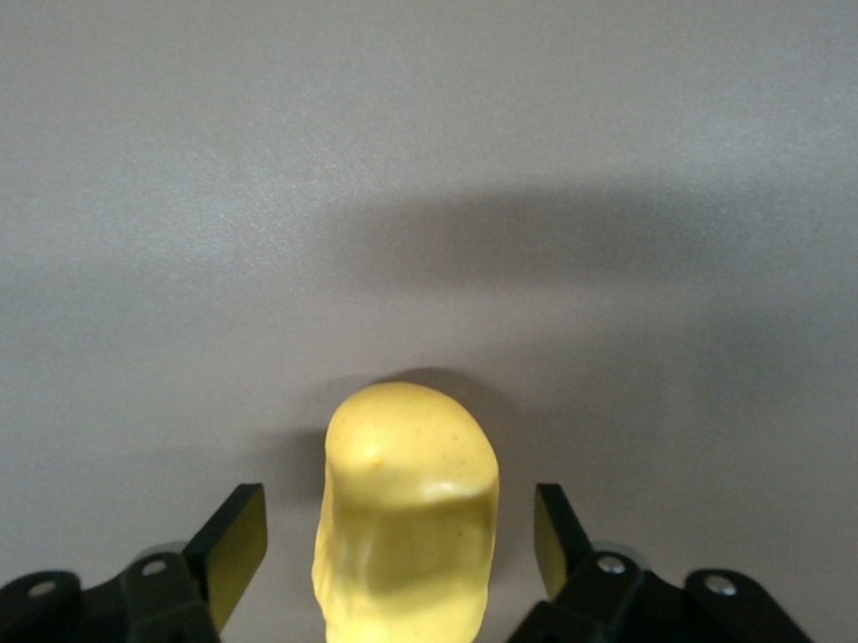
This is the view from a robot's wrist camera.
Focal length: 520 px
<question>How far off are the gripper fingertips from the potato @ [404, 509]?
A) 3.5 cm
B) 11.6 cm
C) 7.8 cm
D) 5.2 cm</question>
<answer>A</answer>
